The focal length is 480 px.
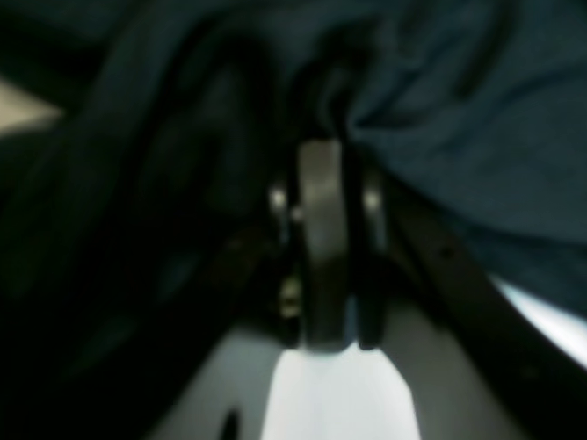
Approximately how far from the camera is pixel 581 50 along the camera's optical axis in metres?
0.157

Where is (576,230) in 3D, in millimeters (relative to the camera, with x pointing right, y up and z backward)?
(98, -4, -158)

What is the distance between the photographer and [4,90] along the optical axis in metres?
0.142

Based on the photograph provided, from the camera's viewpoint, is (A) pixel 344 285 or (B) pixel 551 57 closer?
(A) pixel 344 285

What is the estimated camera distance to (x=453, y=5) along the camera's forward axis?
0.149m

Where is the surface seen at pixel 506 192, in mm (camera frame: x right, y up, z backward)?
(72, 9, -155)

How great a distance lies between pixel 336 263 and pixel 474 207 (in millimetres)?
74

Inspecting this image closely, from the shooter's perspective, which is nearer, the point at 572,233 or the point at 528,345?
the point at 528,345

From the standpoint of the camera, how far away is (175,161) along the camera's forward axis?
5.35 inches

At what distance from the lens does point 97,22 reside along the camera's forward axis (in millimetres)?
137

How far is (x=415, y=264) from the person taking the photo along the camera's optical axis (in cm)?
8.0

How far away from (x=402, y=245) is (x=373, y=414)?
10.1cm

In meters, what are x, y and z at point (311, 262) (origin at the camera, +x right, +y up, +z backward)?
(0.004, -0.008, -0.097)

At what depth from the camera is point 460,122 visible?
147 mm

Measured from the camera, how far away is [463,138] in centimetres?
15.1

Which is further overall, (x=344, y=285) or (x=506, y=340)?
(x=344, y=285)

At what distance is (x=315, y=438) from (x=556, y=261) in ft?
0.339

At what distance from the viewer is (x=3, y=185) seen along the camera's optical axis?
0.135 metres

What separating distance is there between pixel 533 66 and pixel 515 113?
16 millimetres

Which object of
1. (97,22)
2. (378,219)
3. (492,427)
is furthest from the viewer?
(97,22)

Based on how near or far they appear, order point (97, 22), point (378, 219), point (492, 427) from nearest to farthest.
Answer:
point (492, 427)
point (378, 219)
point (97, 22)

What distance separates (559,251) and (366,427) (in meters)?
0.091

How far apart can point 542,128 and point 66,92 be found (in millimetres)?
150
